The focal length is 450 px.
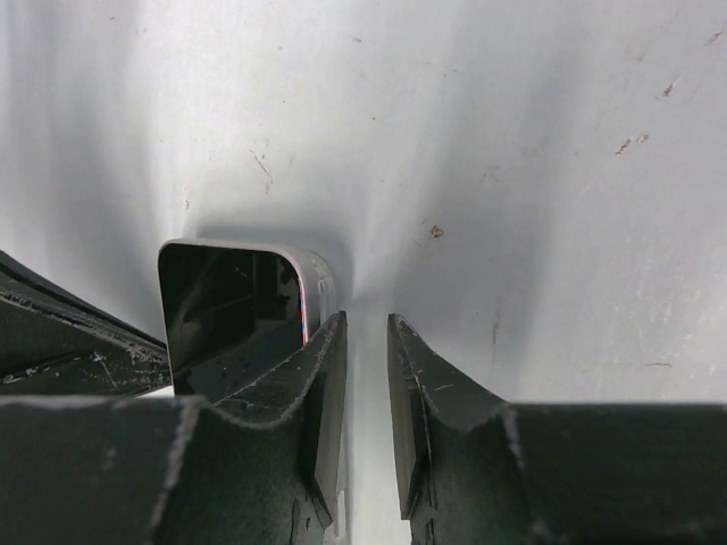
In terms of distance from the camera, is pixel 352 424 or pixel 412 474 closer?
pixel 412 474

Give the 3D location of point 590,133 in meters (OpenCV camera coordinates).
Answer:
(0.062, -0.040, 0.123)

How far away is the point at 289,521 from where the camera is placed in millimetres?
68

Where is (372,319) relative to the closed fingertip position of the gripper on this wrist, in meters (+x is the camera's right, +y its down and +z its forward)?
(0.002, -0.001, 0.007)

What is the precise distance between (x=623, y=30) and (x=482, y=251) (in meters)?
0.070

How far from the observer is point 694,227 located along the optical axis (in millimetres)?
116

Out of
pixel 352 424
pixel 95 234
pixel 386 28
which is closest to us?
pixel 386 28

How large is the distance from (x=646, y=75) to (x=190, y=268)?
153mm

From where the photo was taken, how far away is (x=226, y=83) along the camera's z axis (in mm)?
166

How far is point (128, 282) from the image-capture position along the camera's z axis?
19.9 cm

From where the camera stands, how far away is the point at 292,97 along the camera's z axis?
0.513ft

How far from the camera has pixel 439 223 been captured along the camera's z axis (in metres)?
0.143

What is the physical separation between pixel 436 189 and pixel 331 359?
6.5 cm

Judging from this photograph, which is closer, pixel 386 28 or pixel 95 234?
pixel 386 28

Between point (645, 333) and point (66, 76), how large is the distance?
250 mm

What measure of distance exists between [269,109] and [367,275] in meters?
0.070

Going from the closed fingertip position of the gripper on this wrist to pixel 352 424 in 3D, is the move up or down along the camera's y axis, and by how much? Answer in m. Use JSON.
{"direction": "down", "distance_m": 0.038}

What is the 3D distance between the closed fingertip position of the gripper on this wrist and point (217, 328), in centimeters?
5.4

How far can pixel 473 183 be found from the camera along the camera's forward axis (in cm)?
13.7

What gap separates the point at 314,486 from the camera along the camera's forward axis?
80mm

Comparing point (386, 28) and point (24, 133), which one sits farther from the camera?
point (24, 133)

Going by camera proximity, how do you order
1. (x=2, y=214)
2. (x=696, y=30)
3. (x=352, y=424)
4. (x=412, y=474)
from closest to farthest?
(x=412, y=474) < (x=696, y=30) < (x=352, y=424) < (x=2, y=214)

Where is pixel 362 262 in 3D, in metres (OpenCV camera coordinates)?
(-0.002, -0.004, 0.154)

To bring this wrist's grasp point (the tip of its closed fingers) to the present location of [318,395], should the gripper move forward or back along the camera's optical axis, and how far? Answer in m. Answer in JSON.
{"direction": "back", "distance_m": 0.062}

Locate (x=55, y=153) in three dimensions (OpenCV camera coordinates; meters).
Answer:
(-0.148, -0.057, 0.207)

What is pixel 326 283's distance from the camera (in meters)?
0.151
